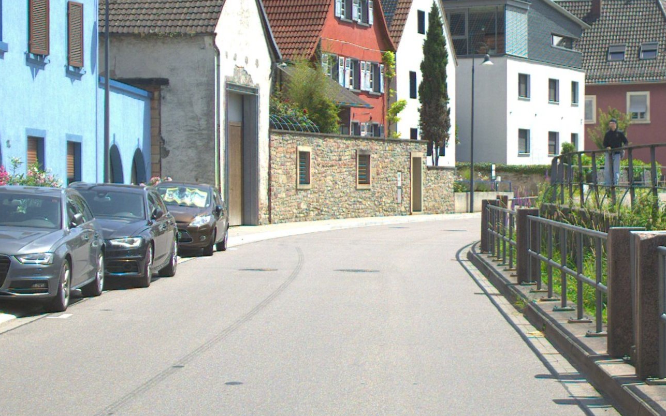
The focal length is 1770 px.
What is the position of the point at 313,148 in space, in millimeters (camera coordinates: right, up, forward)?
(-645, 1927, 58007)

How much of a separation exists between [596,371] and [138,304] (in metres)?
8.42

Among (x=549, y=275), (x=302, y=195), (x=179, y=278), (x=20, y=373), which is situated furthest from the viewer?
(x=302, y=195)

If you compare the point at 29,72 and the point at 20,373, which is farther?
the point at 29,72

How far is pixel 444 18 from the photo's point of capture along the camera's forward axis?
7790 centimetres

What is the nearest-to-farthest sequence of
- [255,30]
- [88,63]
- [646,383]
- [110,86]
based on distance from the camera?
[646,383] < [88,63] < [110,86] < [255,30]

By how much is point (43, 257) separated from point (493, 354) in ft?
19.7

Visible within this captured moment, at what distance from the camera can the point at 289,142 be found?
56.0 meters

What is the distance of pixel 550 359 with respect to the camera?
16.7 m

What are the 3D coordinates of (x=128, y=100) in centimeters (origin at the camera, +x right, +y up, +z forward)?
(-518, 270, 4500)

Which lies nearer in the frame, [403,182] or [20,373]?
[20,373]

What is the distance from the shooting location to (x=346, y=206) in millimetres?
61181

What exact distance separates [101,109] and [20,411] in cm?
2961

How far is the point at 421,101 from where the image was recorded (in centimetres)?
7273

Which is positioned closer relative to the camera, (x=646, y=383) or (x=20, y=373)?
(x=646, y=383)

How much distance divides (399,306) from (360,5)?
4737cm

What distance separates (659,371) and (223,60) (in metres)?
37.8

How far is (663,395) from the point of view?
12.7 meters

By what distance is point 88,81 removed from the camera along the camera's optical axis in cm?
4021

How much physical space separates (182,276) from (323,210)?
30.8m

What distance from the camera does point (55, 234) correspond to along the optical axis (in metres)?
20.6

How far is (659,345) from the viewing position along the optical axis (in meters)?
13.3

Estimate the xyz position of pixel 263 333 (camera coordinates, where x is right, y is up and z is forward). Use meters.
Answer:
(-0.74, -1.32, 18.78)
